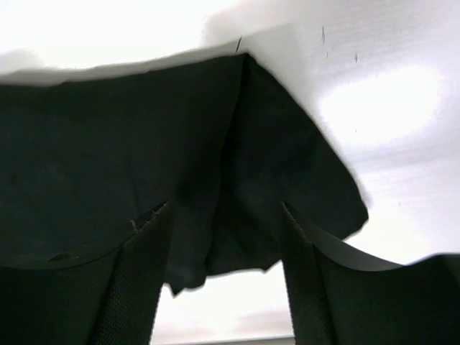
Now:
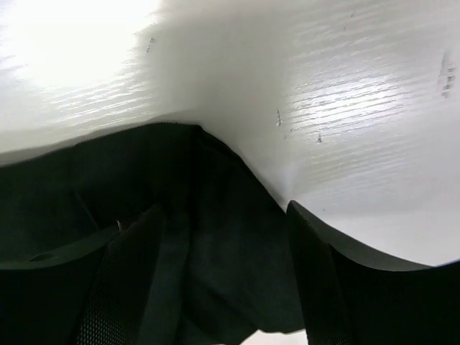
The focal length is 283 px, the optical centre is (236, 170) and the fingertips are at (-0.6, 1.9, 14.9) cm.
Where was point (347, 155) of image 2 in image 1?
[380, 74]
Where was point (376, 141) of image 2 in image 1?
[409, 60]
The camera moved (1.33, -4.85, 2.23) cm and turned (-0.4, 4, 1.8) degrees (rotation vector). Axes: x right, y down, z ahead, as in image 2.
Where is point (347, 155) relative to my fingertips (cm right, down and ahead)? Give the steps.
In image 1: (380, 74)
Lens distortion: small
Without the rotation = (380, 74) rotated by (0.4, -4, -1.8) degrees = (353, 71)
Shift in y = 71 − 155 = -84 px
Pixels from centre = 71 − 170 = -99 px
Depth = (focal length × move down − pixels from centre × move ahead) ÷ shift = (283 × (-4.85) − (-99) × 2.23) ÷ (-84) = (-1372.55 − (-220.77)) ÷ (-84) = -1151.78 ÷ (-84) = 13.7 cm
Right of the camera = (x − centre x) × depth ÷ focal length = (347 − 236) × 13.7 ÷ 283 = 5.4 cm
Down from the camera = (y − centre y) × depth ÷ focal length = (155 − 170) × 13.7 ÷ 283 = -0.7 cm
Offset = (right, down, depth) − fingertips = (5.4, -0.7, 13.7) − (-0.6, 1.9, 14.9) = (6.0, -2.6, -1.2) cm
Between the fingers? no
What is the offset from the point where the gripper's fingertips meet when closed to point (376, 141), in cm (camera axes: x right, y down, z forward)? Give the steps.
In image 1: (409, 60)
Lens distortion: small
Without the rotation = (409, 60) rotated by (0.4, -4, -1.8) degrees = (380, 57)
Shift in y = 57 − 141 = -84 px
Pixels from centre = 57 − 170 = -113 px
Depth = (focal length × move down − pixels from centre × move ahead) ÷ shift = (283 × (-4.85) − (-113) × 2.23) ÷ (-84) = (-1372.55 − (-251.99)) ÷ (-84) = -1120.56 ÷ (-84) = 13.3 cm
Right of the camera = (x − centre x) × depth ÷ focal length = (376 − 236) × 13.3 ÷ 283 = 6.6 cm
Down from the camera = (y − centre y) × depth ÷ focal length = (141 − 170) × 13.3 ÷ 283 = -1.4 cm
Offset = (right, down, depth) − fingertips = (6.6, -1.4, 13.3) − (-0.6, 1.9, 14.9) = (7.2, -3.3, -1.6) cm
Between the fingers? no
